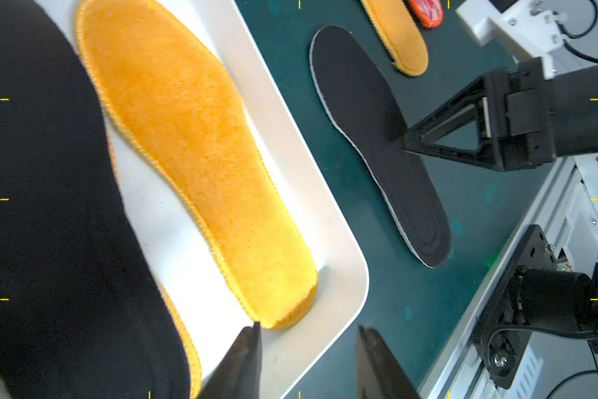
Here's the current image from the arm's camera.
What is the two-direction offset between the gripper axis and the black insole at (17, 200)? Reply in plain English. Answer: Just 13.2 centimetres to the left and 2.4 centimetres up.
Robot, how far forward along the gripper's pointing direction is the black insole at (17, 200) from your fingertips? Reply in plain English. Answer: 4.9 centimetres or so.
